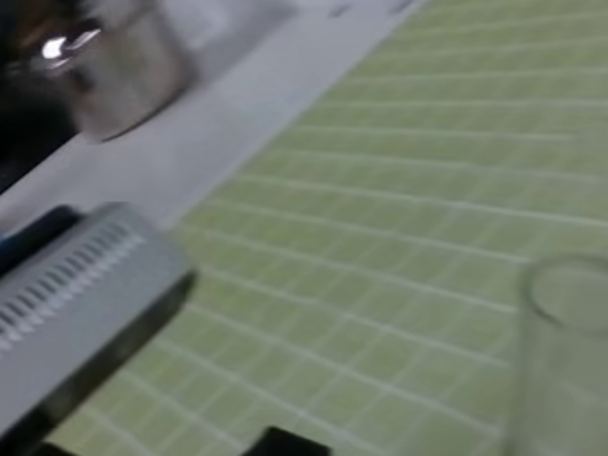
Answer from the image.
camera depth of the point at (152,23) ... 1.4 m
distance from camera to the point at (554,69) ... 0.8 m
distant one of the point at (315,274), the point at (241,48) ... the point at (241,48)
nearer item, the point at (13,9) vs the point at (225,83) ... the point at (225,83)
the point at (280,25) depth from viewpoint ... 1.4 m
